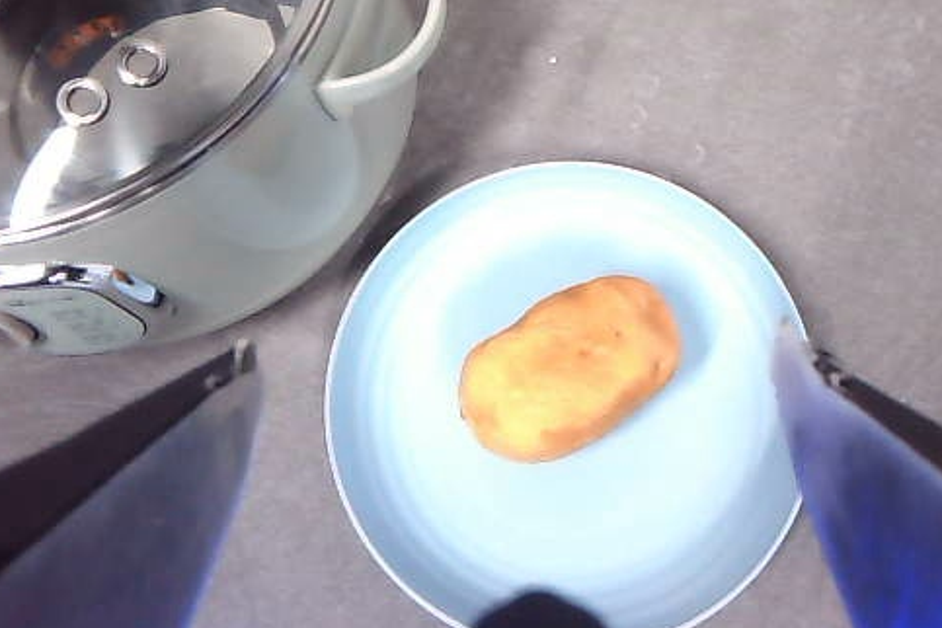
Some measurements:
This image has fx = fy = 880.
(1) How far do I shift left or right to line up with the tan potato?
Solution: 1.0 inches to the right
(2) Must the end effector translate rightward to align with the lid? Reply YES or NO.
Solution: NO
(3) Does the TCP fall short of the tan potato after 10 inches along its heading? Reply YES or NO.
Solution: NO
(4) What distance along the pointing axis separates the jaws from the lid?
Solution: 13.0 inches
